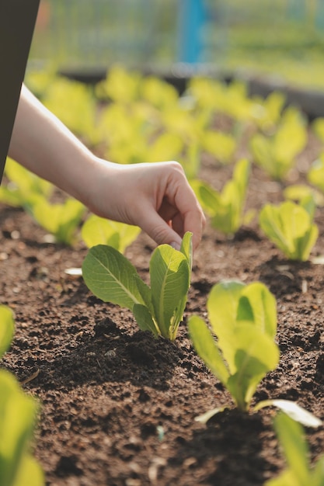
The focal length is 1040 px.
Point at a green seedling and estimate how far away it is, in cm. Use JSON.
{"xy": [241, 344], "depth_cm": 73.1}
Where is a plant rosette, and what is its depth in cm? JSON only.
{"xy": [137, 293], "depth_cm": 89.7}
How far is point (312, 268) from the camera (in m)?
1.10
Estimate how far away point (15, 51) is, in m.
0.78
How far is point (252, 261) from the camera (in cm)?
115.5
